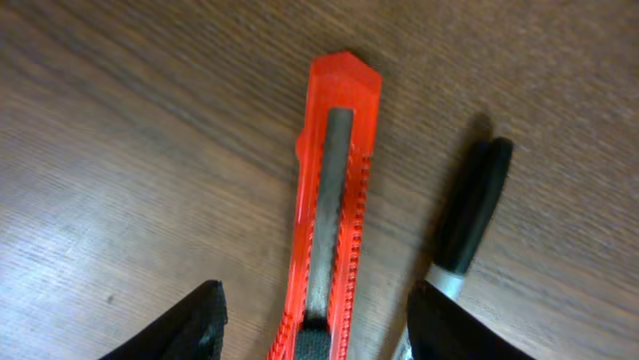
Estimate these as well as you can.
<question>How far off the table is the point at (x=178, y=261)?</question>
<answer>0.0 centimetres.</answer>
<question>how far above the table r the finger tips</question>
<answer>3.4 centimetres.</answer>
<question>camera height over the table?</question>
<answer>12.2 centimetres.</answer>
